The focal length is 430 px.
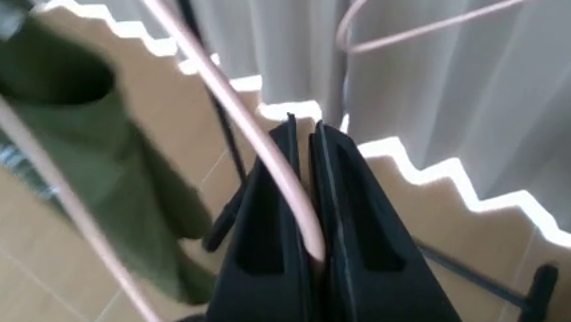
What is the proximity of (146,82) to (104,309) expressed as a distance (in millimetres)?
704

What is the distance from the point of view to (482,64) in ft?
2.42

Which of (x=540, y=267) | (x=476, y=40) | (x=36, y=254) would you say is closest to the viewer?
(x=476, y=40)

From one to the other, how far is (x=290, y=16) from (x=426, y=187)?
572 mm

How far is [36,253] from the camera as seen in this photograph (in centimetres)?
141.1

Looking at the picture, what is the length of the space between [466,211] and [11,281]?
1.39 m

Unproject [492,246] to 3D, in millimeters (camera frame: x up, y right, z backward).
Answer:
(-204, 495, -1050)

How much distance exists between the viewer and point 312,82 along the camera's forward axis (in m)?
1.01

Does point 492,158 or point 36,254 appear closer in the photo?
point 492,158

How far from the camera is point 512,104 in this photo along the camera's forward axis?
77.9 centimetres

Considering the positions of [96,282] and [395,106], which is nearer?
[395,106]

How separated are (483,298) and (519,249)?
5.89 inches

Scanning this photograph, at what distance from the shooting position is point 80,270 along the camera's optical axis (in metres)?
1.37

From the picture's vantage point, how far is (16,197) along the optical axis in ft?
4.94

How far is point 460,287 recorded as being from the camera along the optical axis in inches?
40.28

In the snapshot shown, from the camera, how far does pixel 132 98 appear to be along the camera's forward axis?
4.408 ft

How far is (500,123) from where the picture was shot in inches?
32.84

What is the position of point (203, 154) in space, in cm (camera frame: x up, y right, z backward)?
(1.8, -22.8, -122.6)

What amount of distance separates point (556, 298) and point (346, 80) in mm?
678

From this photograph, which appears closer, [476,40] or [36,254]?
[476,40]

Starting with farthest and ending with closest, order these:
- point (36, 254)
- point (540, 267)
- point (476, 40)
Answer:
point (36, 254), point (540, 267), point (476, 40)

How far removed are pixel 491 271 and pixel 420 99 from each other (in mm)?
460

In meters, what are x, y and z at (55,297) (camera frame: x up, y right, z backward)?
(-0.425, -0.716, -1.342)
